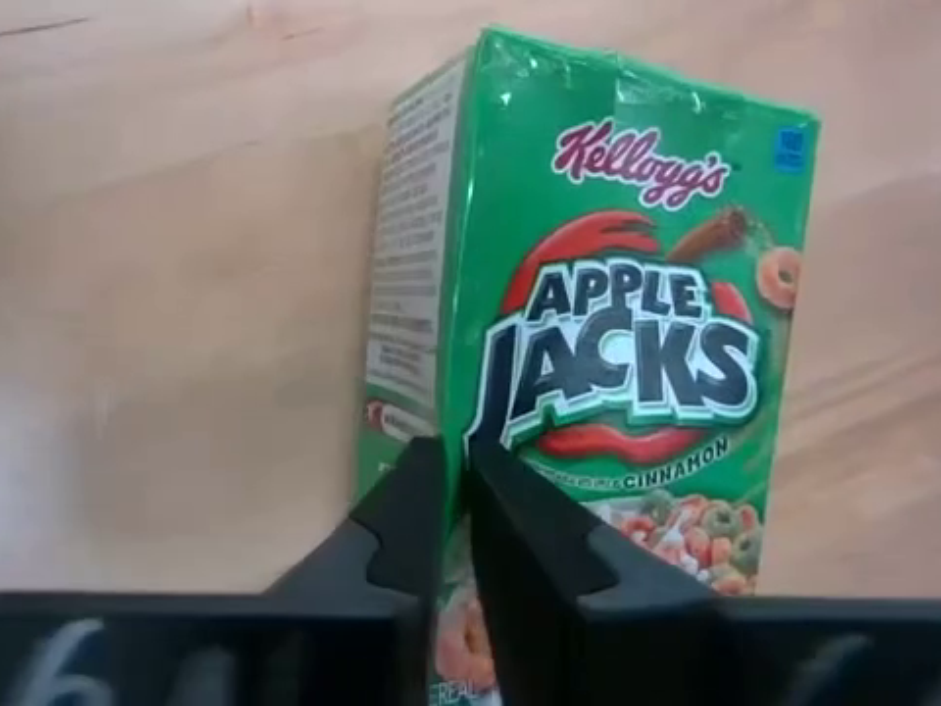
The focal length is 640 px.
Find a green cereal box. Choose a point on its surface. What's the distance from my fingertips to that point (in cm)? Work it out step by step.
Where the fingertips would meet: pixel (460, 469), depth ≈ 11.0 cm
Green cereal box: pixel (596, 183), depth ≈ 10.6 cm
Ahead = object depth − fingertip depth = 10.6 − 11.0 = -0.4 cm
Right of the fingertips ≈ 2.2 cm
Down from the fingertips ≈ -4.8 cm
Total distance = √(ahead² + right² + down²) = √((-0.4)² + 2.2² + (-4.8)²) = 5.3 cm
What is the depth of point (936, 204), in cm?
17.3
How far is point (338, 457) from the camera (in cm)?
14.3
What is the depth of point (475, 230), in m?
0.102
